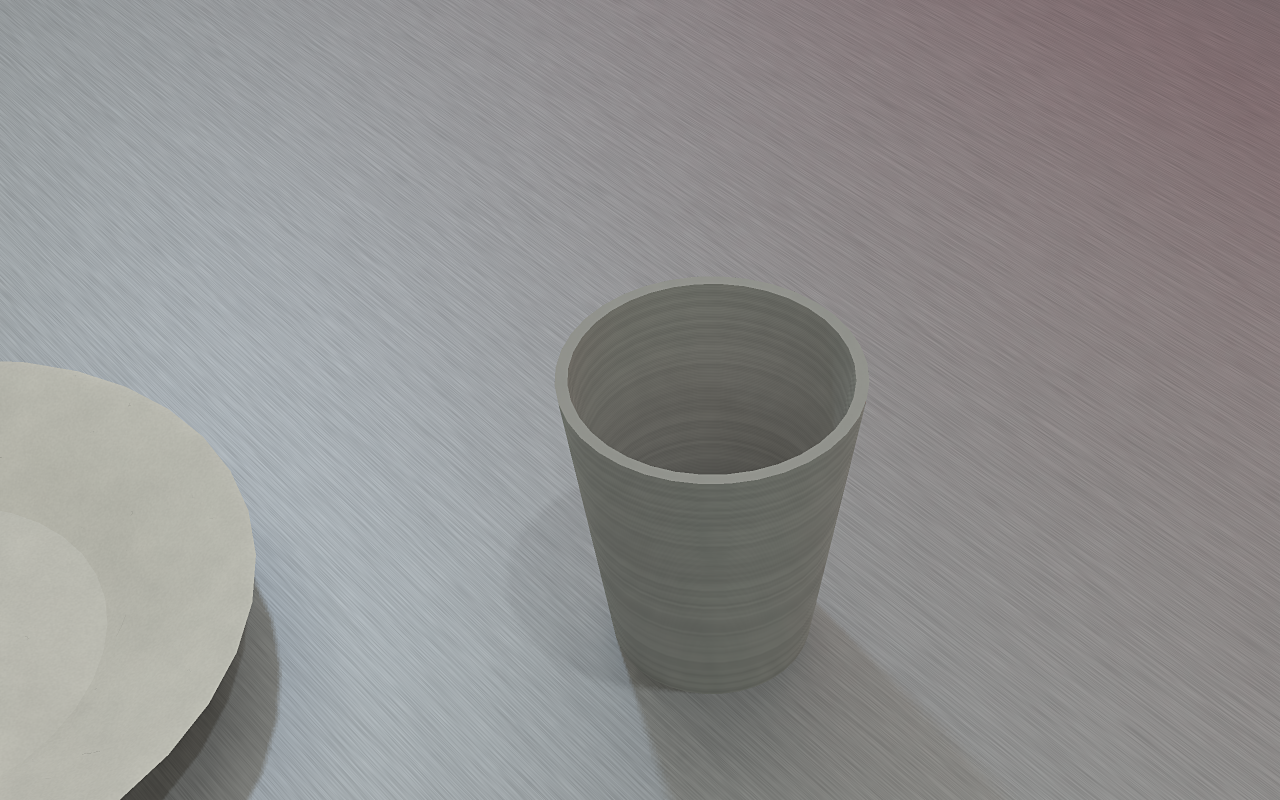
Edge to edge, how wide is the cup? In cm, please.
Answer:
~6.6 cm
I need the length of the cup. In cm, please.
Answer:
~10.2 cm
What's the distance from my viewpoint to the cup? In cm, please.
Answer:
~52.0 cm
